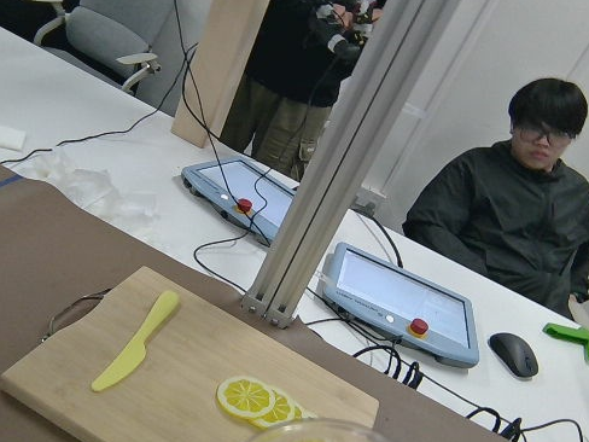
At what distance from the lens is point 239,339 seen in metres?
0.638

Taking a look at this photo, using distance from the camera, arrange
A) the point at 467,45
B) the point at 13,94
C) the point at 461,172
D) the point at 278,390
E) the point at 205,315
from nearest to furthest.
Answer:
the point at 278,390
the point at 205,315
the point at 13,94
the point at 461,172
the point at 467,45

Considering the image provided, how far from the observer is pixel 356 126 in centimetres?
59.2

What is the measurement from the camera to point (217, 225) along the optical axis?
107.5 centimetres

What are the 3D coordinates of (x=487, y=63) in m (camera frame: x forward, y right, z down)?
(2.330, 0.780, -0.639)

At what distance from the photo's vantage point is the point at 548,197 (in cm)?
166.0

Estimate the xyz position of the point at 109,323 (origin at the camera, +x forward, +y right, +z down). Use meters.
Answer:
(0.577, -0.195, 0.108)

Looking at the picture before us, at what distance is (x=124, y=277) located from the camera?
2.217 feet

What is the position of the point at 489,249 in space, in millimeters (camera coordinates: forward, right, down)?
(1627, 558, 82)

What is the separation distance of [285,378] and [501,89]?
6.769ft

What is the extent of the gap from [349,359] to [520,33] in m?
1.972

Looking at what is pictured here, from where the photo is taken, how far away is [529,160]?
1656 millimetres

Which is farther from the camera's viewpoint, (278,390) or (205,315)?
(205,315)

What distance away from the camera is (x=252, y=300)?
2.294 feet

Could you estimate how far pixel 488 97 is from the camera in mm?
2374

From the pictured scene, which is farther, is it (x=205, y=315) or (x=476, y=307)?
(x=476, y=307)

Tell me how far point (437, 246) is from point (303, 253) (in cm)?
103.4

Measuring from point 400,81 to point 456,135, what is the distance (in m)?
2.000

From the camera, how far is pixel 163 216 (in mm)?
1025

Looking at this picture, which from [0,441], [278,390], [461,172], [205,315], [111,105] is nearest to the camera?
[0,441]

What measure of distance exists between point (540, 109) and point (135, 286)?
1.366 metres

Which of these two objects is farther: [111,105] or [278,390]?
[111,105]

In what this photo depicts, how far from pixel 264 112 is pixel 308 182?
3.614 feet
